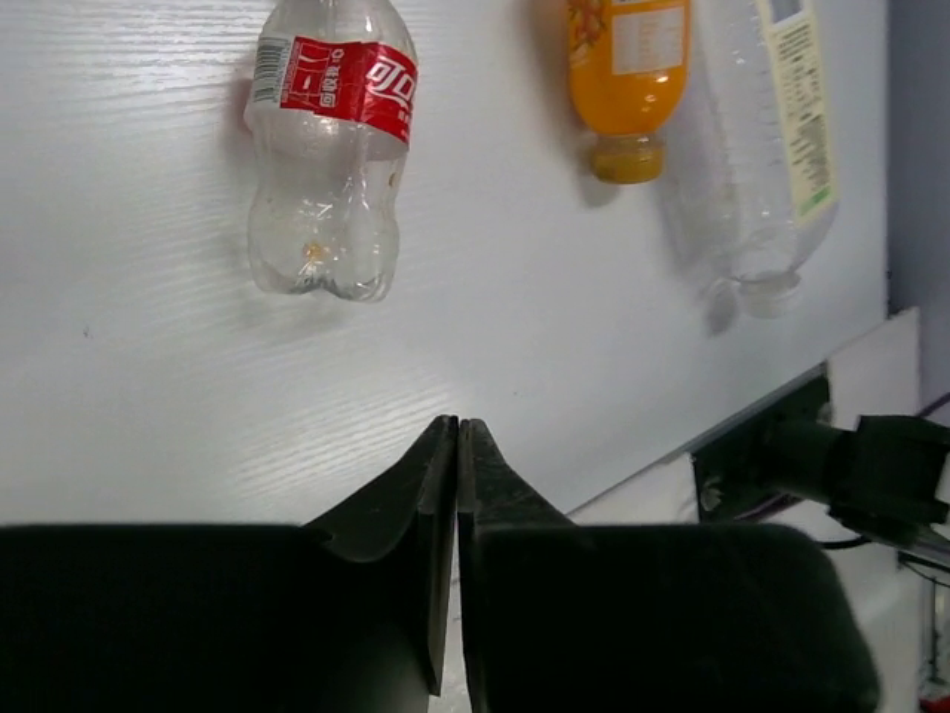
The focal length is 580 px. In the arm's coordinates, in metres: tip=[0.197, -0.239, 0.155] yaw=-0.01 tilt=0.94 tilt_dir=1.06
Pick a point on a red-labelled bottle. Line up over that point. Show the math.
Red-labelled bottle: pixel (327, 149)
Where the gripper would land: (294, 373)
Gap right in the image ≈ 0.000 m
Gap up in the image ≈ 0.090 m
Image right, in the arm's axes = (cos(yaw), sin(yaw)) = (cos(-0.01), sin(-0.01)) = (1.000, -0.010)
Image up, in the arm's axes = (-sin(yaw), cos(yaw)) = (0.010, 1.000)
Move = gap right × image right + gap up × image up = 0.000 × (1.000, -0.010) + 0.090 × (0.010, 1.000) = (0.001, 0.090) m
Target = tip + move = (0.197, -0.239) + (0.001, 0.090) = (0.198, -0.149) m
Length of the move = √(0.001² + 0.090²) = 0.090 m
Lined up already (within 0.02 m)? 0.090 ≥ 0.02, so no
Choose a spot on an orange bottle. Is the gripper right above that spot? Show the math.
Orange bottle: pixel (631, 75)
Where the gripper would land: (294, 373)
Gap right in the image ≈ 0.157 m
Gap up in the image ≈ 0.147 m
Image right, in the arm's axes = (cos(yaw), sin(yaw)) = (cos(-0.01), sin(-0.01)) = (1.000, -0.010)
Image up, in the arm's axes = (-sin(yaw), cos(yaw)) = (0.010, 1.000)
Move = gap right × image right + gap up × image up = 0.157 × (1.000, -0.010) + 0.147 × (0.010, 1.000) = (0.158, 0.145) m
Target = tip + move = (0.197, -0.239) + (0.158, 0.145) = (0.355, -0.094) m
Length of the move = √(0.158² + 0.145²) = 0.214 m
Lined up (within 0.02 m)? 0.214 ≥ 0.02, so no
